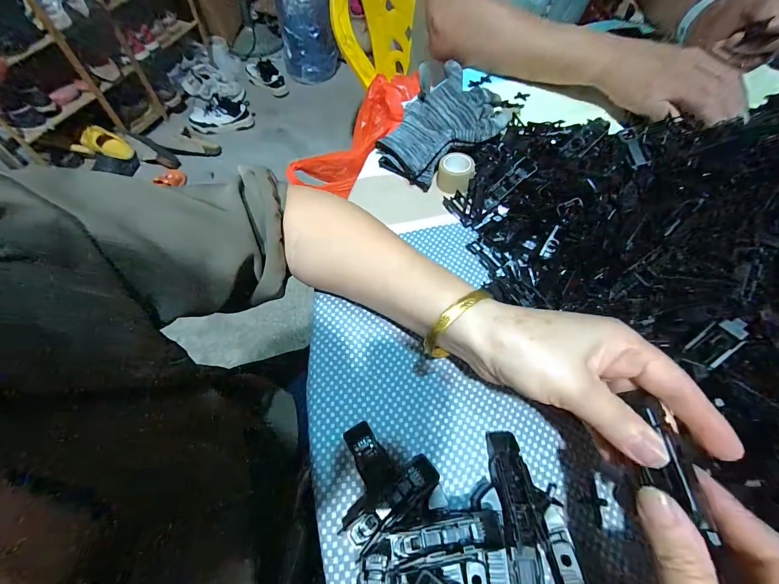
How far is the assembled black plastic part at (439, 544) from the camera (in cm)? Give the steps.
Endpoints: (392, 552), (500, 527)
True size ≈ 6.5 cm
Size in the image = sqrt((500 - 392)^2 + (552 - 527)^2) = 111 px
Focal length ≈ 330 px
Distance = focal length * true size / size in the image = 330 * 6.5 / 111 = 19.3 cm
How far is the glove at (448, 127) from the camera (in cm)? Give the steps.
Endpoints: (462, 68), (381, 166)
True size ≈ 14.2 cm
Size in the image = sqrt((462 - 381)^2 + (166 - 68)^2) = 127 px
Distance = focal length * true size / size in the image = 330 * 14.2 / 127 = 36.9 cm
